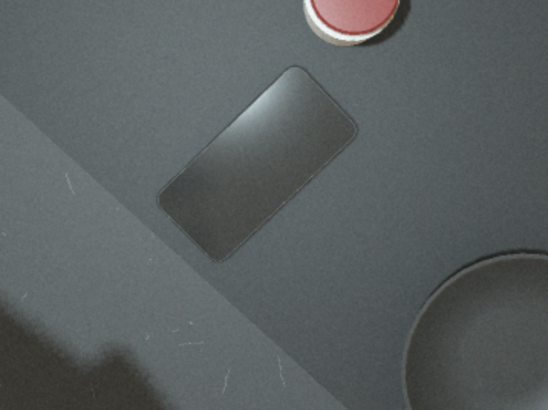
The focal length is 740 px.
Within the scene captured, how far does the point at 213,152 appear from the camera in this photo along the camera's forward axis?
1.822 ft

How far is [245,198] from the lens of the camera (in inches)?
22.06

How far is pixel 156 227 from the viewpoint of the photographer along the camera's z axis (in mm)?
575

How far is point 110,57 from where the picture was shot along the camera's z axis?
55.4 centimetres

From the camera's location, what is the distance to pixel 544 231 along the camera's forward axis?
0.57 m

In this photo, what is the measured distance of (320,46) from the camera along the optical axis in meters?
0.55
